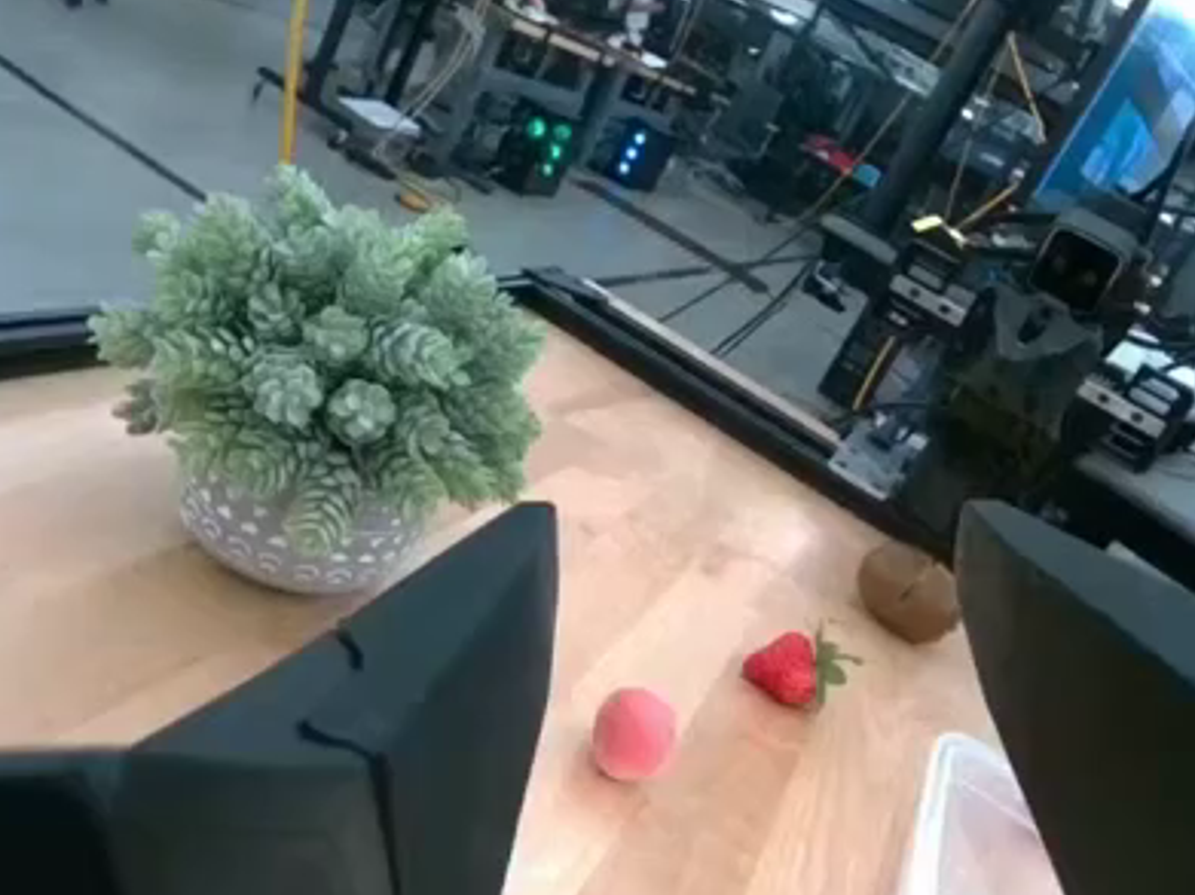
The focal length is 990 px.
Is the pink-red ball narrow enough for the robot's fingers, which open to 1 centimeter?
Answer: No
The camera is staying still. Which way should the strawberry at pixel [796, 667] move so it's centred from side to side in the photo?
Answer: left
